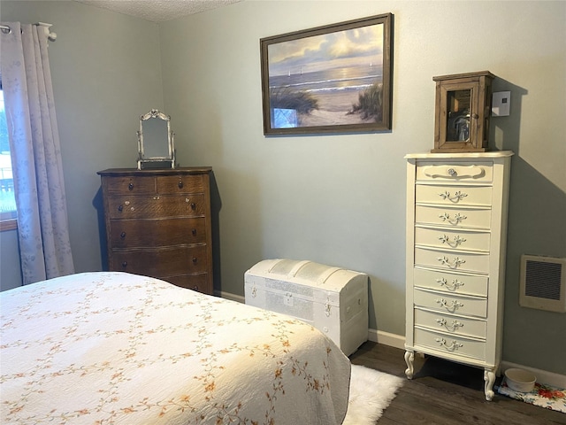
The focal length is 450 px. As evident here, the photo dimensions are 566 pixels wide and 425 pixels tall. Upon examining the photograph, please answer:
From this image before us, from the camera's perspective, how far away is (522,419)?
2178mm

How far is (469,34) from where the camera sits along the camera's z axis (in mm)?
2455

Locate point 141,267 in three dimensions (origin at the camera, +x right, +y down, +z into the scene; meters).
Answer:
(-1.02, 0.40, 3.25)

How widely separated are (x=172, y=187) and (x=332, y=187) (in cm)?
114

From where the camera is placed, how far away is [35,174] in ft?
9.66

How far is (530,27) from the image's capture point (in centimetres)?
228

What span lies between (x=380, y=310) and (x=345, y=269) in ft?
1.17

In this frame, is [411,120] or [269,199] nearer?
[411,120]

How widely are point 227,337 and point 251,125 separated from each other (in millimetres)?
2230

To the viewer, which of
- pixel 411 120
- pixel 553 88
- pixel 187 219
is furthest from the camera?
pixel 187 219

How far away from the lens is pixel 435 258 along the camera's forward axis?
237cm

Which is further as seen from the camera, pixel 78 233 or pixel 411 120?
pixel 78 233

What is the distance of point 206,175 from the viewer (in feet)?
10.8

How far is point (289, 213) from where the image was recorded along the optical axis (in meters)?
3.33

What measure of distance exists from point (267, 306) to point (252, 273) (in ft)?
0.86

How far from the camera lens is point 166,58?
3820mm

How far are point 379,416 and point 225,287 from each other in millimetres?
1919

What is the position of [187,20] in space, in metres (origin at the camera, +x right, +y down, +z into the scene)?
(-0.77, -1.55, 3.62)

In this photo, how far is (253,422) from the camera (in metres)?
1.25

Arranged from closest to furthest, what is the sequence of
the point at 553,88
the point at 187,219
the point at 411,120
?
the point at 553,88, the point at 411,120, the point at 187,219

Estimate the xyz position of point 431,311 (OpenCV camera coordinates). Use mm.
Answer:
(802, 534, 2424)

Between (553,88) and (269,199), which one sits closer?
(553,88)

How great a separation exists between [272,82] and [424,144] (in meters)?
1.20
